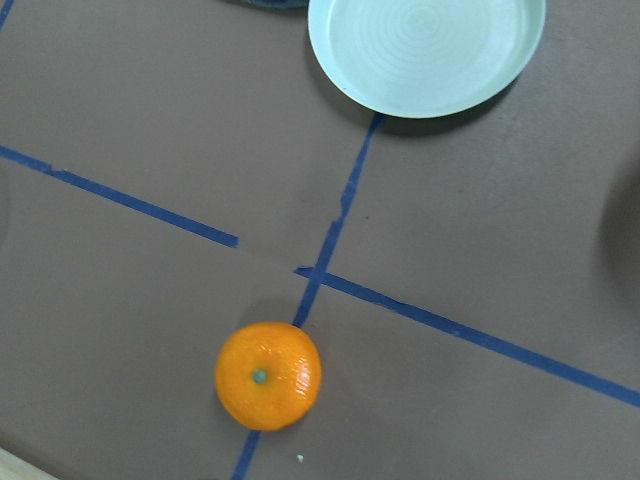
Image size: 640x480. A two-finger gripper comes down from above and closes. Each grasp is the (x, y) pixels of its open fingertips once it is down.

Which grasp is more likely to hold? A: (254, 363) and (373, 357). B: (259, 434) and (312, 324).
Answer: B

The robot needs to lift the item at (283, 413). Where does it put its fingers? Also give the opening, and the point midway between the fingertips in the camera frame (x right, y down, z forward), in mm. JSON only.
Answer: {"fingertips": [[249, 316], [296, 431]], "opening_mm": 90, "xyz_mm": [-36, 99, 343]}

